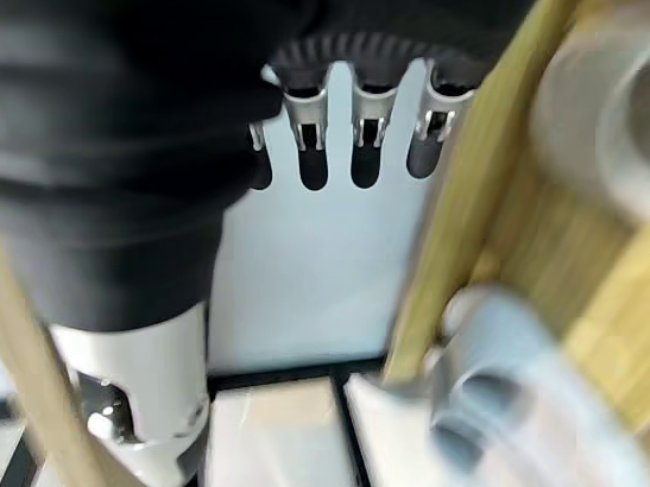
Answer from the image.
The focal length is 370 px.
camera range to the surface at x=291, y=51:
6.8 cm.
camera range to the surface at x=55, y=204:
4.5 cm.
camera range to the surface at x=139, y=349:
5.8 cm.
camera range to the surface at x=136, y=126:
4.4 cm.
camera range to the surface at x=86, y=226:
4.6 cm.
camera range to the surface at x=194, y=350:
6.7 cm.
